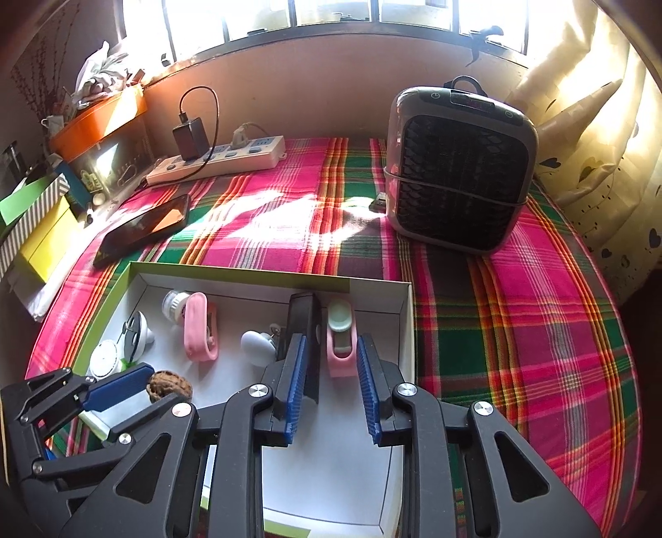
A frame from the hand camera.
Measured from the camera, the surface at (456,382) is 5.6 inches away.
From the lens, the surface at (142,253) is about 9.8 inches away.
The surface at (155,207) appears at a camera distance of 11.5 inches.
Between the surface at (273,336) and the surface at (445,274), the one closer to the camera is the surface at (273,336).
Between the surface at (217,269) and the surface at (149,149), the more distant from the lens is the surface at (149,149).
